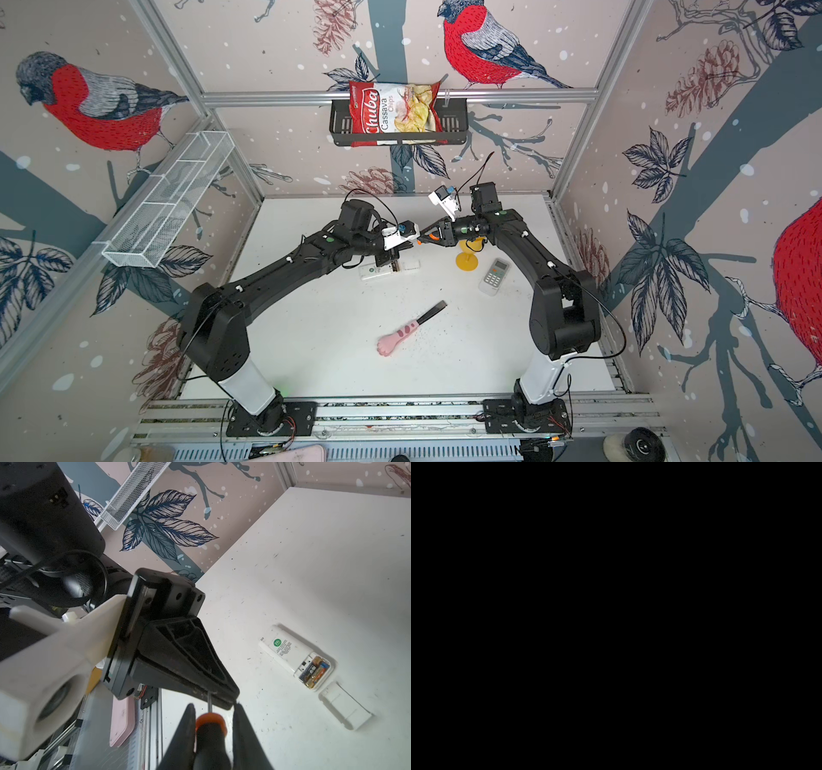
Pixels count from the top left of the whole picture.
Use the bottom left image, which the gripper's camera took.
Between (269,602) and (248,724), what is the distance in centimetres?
36.8

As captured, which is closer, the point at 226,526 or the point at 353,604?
the point at 353,604

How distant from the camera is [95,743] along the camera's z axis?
2.067ft

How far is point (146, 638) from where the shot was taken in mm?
128

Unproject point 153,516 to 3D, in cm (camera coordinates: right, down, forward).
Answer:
(-18.3, -33.3, 62.6)

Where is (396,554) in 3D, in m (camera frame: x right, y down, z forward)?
(0.323, -0.097, 0.272)

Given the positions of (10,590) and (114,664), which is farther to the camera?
(10,590)

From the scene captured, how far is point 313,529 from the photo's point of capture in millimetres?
425

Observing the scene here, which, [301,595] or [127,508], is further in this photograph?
[127,508]

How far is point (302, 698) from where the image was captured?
0.27m

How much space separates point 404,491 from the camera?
33.1cm

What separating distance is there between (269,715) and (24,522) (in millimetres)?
359

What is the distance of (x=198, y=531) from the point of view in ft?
2.23

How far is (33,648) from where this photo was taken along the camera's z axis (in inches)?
2.89

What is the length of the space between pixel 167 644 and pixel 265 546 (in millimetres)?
504

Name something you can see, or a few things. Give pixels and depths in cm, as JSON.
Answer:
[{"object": "table", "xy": [343, 569], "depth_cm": 32.4}]

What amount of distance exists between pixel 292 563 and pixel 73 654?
0.46m

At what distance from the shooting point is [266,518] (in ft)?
1.96
